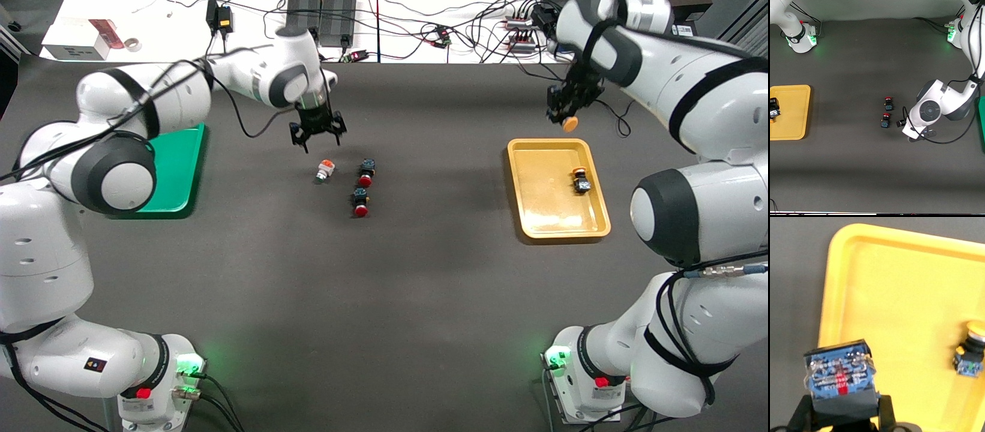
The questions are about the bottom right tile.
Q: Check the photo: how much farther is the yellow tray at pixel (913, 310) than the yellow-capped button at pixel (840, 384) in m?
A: 0.258 metres
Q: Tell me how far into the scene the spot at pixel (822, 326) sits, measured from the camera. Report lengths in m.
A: 0.378 metres
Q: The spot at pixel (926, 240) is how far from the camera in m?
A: 0.342 metres
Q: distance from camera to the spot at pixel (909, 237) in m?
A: 0.340 metres
